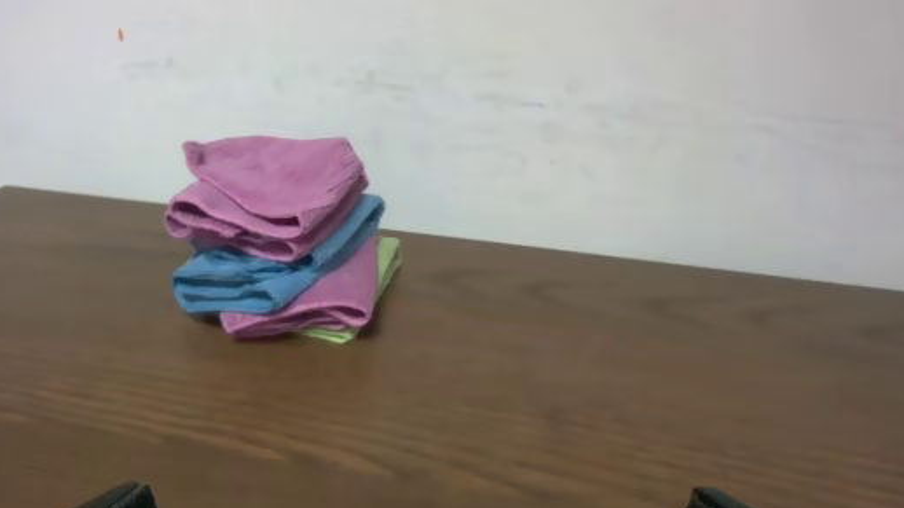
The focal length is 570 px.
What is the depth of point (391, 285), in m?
0.517
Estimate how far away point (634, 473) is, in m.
0.337
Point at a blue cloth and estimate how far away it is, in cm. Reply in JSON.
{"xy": [226, 281], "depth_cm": 40.6}
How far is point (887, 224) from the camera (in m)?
0.578
